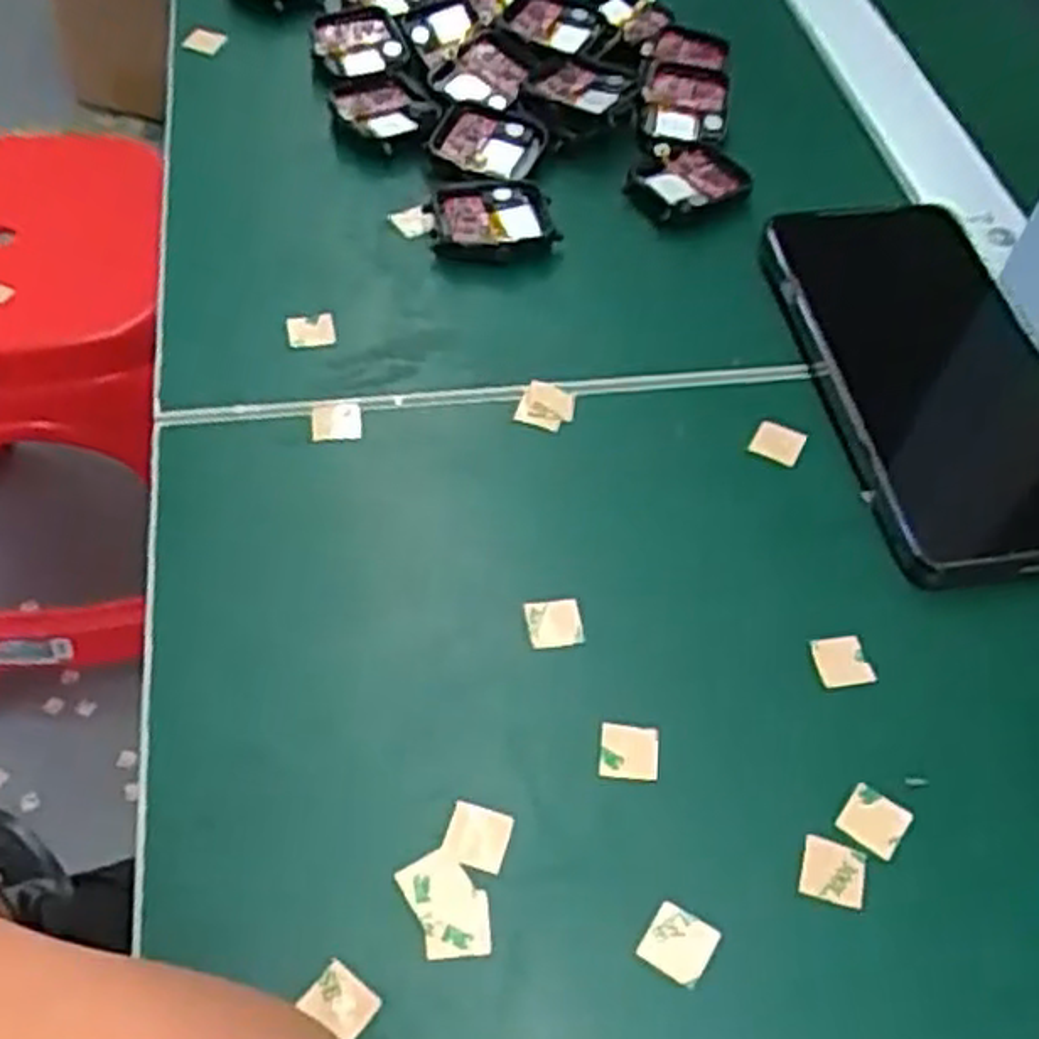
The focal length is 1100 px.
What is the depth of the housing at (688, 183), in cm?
43.4
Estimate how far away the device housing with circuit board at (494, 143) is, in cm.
43.8
